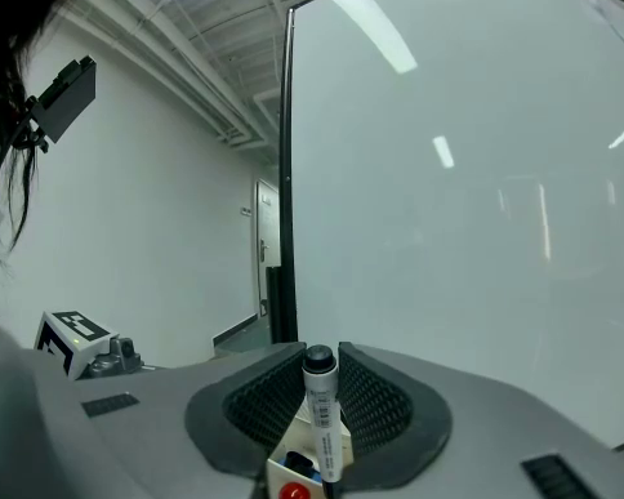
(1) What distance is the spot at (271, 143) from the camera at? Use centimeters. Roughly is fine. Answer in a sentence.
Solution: Measured from the camera, the spot at (271, 143) is 221 cm away.
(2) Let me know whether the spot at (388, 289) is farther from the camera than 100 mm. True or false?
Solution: True
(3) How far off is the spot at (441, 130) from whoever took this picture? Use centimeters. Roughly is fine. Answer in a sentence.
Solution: The z-distance from the camera to the spot at (441, 130) is 16 cm.
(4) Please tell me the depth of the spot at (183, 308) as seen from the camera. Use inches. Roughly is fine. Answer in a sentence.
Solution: Along the camera's viewing axis, the spot at (183, 308) is 58 in out.
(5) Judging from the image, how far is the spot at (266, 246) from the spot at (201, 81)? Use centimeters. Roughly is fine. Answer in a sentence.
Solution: Measured point to point, the spot at (266, 246) and the spot at (201, 81) are 223 cm apart.
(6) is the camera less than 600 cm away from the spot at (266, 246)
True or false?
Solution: True
